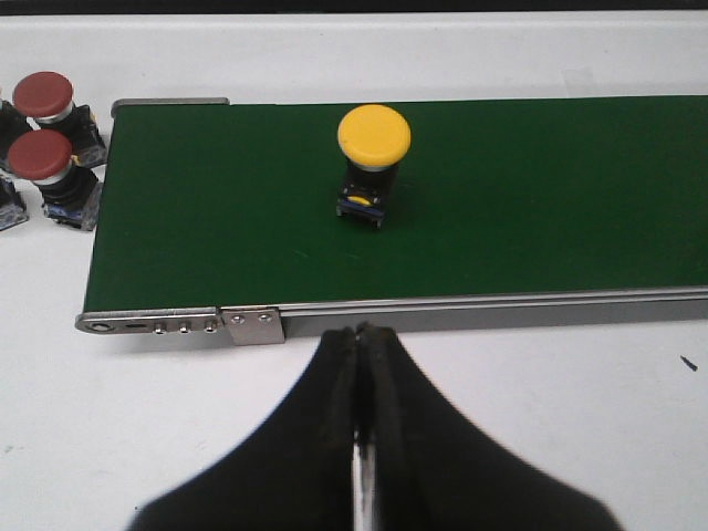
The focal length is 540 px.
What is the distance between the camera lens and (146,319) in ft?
1.00

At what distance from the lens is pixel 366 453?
112 millimetres

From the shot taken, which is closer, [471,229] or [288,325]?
[471,229]

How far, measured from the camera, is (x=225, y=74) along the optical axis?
0.48 m

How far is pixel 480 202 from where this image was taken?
1.153 feet

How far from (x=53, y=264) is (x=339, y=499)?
380mm

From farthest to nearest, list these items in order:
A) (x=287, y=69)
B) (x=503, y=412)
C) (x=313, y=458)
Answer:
(x=287, y=69), (x=503, y=412), (x=313, y=458)

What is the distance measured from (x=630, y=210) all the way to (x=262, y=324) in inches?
9.69

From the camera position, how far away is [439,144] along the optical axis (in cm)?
37.1

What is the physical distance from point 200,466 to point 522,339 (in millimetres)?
230

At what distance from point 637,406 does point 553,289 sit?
116 mm

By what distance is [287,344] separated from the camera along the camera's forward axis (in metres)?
0.38

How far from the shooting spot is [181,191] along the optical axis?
34.4cm

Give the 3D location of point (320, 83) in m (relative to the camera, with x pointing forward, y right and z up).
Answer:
(0.477, -0.030, 0.138)

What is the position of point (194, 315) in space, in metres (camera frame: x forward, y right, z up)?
(0.308, -0.091, -0.042)

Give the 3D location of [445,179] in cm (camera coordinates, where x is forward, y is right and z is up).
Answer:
(35.8, 6.0, 4.1)

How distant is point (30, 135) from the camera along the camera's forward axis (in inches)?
13.70

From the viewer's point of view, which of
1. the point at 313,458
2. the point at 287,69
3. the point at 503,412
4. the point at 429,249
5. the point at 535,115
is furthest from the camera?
the point at 287,69

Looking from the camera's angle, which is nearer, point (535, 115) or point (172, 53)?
point (535, 115)

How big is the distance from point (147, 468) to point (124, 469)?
0.54 inches

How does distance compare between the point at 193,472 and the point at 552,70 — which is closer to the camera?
the point at 193,472

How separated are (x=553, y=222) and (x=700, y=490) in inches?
7.64

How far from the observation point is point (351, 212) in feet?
1.08
